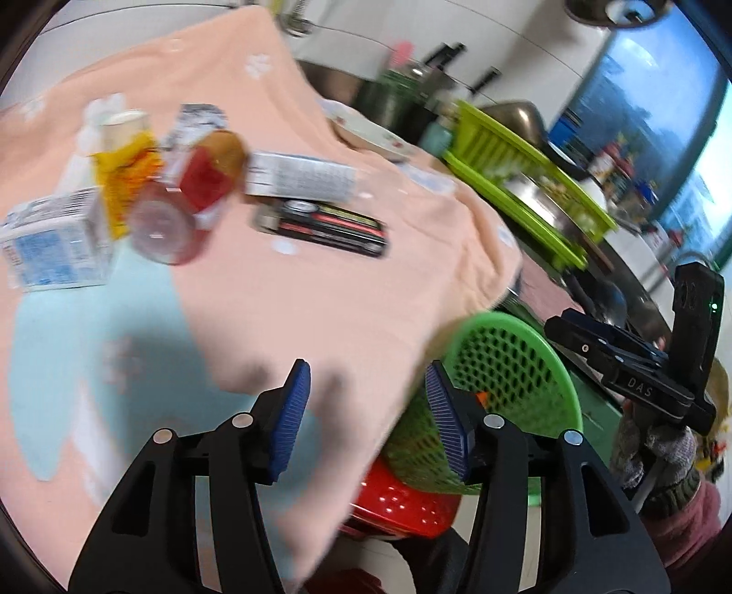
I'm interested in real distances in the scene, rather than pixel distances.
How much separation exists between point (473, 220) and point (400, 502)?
0.491 metres

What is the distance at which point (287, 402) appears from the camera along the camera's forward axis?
87 millimetres

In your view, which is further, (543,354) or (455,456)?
(543,354)

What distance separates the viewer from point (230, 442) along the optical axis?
6.4 centimetres

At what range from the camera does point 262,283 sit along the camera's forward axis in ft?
0.691

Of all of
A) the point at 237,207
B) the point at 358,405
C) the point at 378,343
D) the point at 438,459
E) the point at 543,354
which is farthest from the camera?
the point at 543,354

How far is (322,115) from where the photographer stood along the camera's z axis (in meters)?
0.430

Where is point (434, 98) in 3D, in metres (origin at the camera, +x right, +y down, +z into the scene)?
(0.171, -0.505, 0.582)

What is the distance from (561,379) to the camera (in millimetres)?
357

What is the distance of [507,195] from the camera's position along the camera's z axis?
49.1 cm

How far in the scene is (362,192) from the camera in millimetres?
353

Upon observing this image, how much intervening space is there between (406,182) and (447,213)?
9.4 centimetres

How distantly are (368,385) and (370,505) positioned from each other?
32.9 centimetres

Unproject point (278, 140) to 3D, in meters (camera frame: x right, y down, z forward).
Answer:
(-0.130, -0.226, 0.355)

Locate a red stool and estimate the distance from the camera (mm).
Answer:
(403,503), 384 mm

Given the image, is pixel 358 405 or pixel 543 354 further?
pixel 543 354

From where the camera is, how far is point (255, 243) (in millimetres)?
233

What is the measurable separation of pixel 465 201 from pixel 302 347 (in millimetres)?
392
